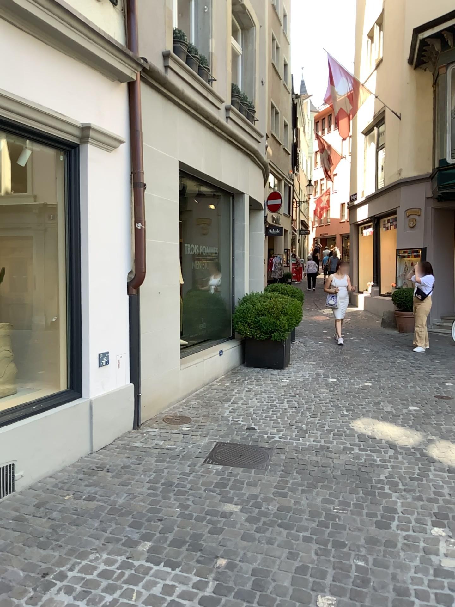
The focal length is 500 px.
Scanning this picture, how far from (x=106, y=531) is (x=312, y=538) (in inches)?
47.1

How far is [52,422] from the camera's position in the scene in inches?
146

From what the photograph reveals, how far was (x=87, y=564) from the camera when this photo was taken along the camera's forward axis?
103 inches

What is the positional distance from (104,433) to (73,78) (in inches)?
113

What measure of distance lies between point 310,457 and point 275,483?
60cm

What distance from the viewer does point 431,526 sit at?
3.07m

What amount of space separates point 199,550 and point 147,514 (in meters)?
0.50

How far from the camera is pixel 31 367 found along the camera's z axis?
4.67 m

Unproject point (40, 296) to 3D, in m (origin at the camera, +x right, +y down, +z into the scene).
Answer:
(-1.71, -0.05, 4.59)

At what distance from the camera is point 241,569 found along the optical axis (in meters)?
2.61

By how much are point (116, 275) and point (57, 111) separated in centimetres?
146

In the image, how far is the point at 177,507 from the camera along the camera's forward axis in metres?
3.23

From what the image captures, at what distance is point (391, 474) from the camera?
3826mm

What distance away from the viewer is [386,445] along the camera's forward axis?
4.41 metres

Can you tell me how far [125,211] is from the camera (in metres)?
4.64

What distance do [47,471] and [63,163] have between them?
2400 millimetres

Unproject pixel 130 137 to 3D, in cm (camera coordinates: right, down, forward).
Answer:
(-89, -150, 460)

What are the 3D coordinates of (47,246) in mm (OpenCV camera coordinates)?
(-1646, -501, 4586)
